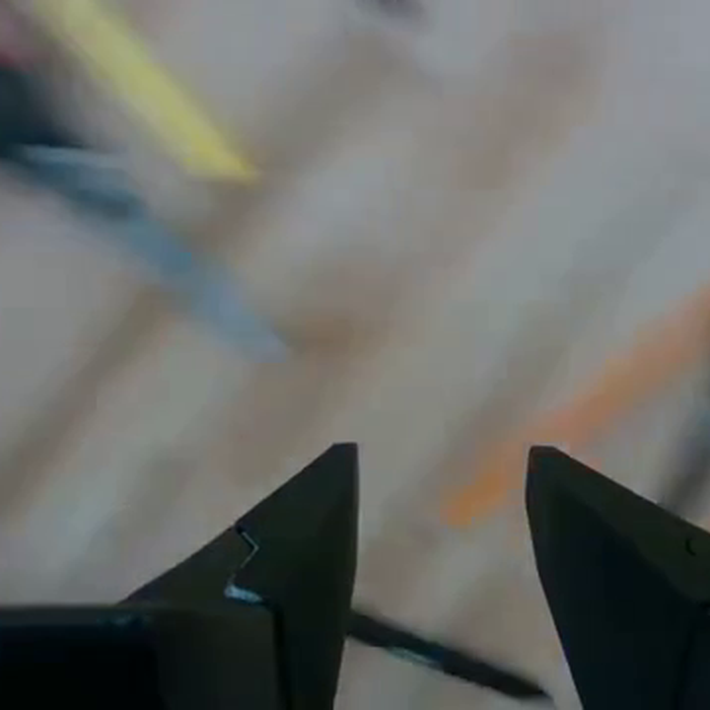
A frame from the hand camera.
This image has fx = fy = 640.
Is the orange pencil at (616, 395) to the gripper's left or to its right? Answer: right
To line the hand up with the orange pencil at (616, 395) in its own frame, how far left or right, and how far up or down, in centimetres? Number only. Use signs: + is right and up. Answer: (8.7, -5.1)
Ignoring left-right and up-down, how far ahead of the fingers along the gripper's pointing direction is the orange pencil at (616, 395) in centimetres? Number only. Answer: 15.3
